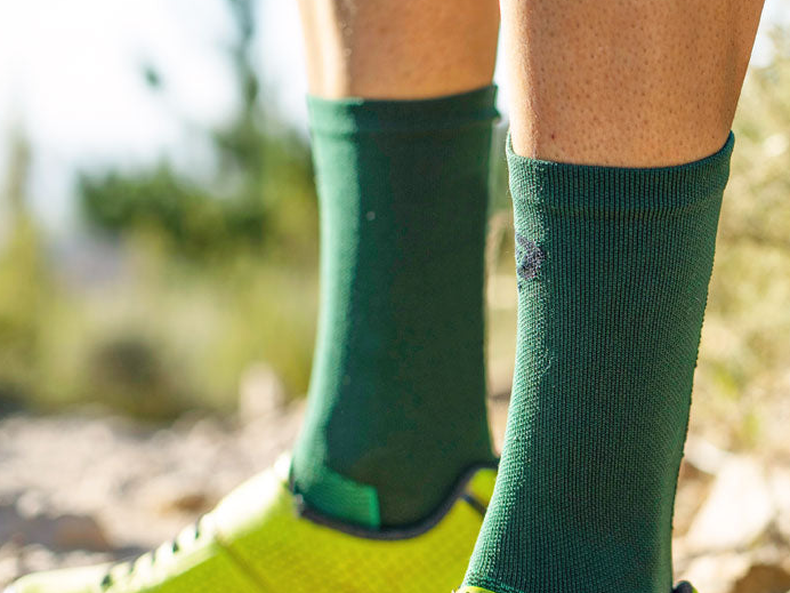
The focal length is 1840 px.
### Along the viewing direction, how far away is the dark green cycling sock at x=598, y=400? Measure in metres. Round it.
about 0.76 m

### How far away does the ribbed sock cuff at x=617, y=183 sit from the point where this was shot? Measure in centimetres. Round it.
about 74 cm

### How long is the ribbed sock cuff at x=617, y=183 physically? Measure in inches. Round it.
about 3 in

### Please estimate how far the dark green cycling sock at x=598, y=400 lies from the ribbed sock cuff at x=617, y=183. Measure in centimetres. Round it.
about 9 cm

